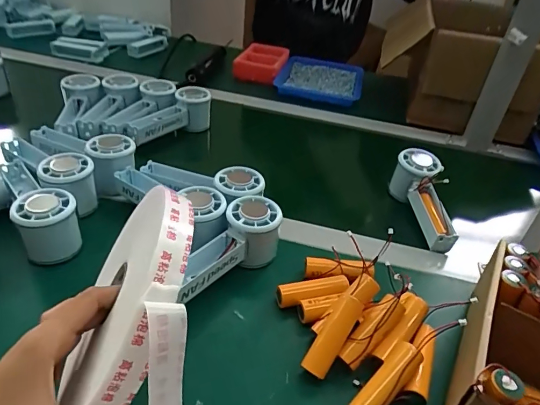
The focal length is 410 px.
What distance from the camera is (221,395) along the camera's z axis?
1.081 ft

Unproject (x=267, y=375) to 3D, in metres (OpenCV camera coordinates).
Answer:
(-0.002, 0.147, 0.349)

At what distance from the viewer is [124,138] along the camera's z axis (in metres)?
0.522

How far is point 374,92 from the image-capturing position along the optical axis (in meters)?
1.042

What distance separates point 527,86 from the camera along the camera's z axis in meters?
0.655

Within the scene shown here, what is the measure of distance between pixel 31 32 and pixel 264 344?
100.4cm

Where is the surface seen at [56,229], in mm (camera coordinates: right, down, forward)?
(-203, 26, 392)

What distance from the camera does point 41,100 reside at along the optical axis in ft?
2.321

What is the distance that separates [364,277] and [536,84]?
50.8cm

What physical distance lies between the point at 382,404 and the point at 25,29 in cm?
113.5

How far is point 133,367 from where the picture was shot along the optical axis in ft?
0.683

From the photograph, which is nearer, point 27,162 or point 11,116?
point 27,162

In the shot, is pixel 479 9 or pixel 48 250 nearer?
pixel 48 250

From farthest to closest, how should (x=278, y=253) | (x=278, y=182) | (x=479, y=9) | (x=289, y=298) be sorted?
(x=278, y=182), (x=479, y=9), (x=278, y=253), (x=289, y=298)

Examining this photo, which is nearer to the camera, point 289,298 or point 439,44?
point 289,298

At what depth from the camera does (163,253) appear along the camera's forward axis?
8.84 inches

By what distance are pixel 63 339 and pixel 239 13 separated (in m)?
1.761

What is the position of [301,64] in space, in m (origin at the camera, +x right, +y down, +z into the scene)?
(0.071, -0.315, 0.940)

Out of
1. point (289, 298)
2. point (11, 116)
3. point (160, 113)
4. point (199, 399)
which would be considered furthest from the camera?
point (11, 116)

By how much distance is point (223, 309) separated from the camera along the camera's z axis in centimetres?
39.5

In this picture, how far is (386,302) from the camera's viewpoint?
1.187 feet

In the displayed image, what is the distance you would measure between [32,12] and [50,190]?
855mm

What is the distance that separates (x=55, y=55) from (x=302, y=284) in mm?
798
